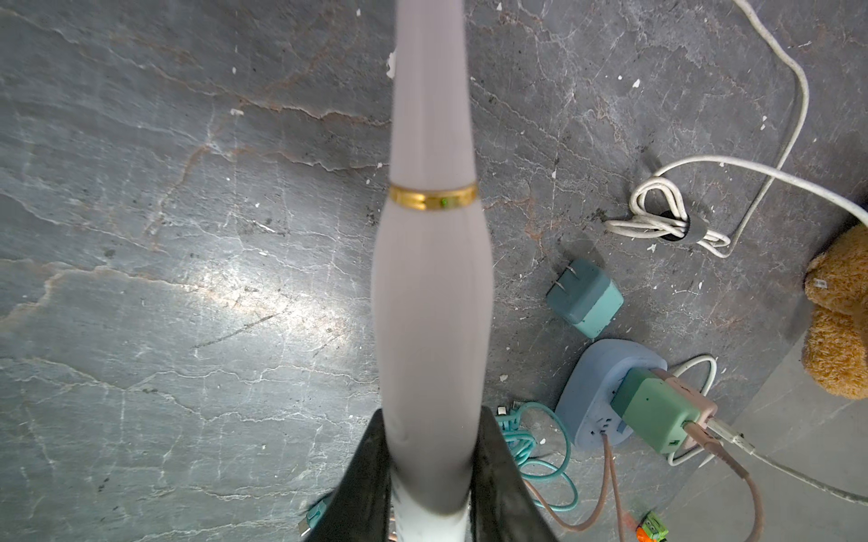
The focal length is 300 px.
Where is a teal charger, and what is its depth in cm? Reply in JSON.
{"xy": [586, 300], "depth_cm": 21.2}
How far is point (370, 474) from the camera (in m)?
0.075
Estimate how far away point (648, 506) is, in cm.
50.2
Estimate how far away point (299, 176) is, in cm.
14.2
